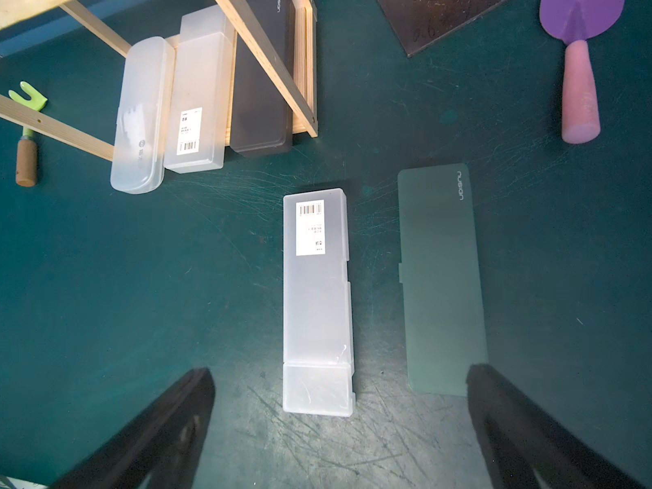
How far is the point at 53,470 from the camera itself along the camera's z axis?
391 mm

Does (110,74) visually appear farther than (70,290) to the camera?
Yes

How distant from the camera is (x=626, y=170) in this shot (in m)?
0.243

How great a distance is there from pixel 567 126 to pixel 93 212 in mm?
625

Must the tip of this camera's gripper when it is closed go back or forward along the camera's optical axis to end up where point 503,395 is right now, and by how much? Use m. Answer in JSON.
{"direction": "back", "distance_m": 0.020}

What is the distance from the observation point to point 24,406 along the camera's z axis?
1.394ft

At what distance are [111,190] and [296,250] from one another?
1.123ft

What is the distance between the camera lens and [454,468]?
254mm

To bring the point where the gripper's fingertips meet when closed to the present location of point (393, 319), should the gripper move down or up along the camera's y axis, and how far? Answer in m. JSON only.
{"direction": "down", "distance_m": 0.026}

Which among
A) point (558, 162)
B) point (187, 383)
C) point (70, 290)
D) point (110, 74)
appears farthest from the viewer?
point (110, 74)

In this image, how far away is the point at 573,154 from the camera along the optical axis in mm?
257

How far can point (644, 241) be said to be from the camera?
23.3 cm

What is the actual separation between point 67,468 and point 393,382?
445 mm

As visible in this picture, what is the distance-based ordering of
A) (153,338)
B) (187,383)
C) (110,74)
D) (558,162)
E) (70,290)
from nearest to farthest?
(187,383) < (558,162) < (153,338) < (70,290) < (110,74)

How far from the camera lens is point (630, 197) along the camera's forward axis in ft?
0.787

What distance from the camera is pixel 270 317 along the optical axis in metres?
0.327

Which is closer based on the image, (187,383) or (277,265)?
(187,383)

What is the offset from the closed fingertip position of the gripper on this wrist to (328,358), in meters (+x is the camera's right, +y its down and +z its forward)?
(0.000, 0.059, 0.181)

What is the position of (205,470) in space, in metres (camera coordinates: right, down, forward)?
(-0.135, 0.237, 0.324)

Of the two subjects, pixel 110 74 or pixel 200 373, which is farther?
pixel 110 74

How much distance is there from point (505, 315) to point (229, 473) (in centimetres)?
33.0

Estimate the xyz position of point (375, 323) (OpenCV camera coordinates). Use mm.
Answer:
(53, 77, 292)

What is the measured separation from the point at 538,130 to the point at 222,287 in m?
0.390

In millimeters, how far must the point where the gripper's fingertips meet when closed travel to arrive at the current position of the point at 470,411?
49

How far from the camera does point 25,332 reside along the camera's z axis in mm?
448

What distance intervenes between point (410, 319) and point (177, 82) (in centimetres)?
40.1

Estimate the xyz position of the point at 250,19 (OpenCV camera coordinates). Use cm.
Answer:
(-5.7, -16.0, 20.4)
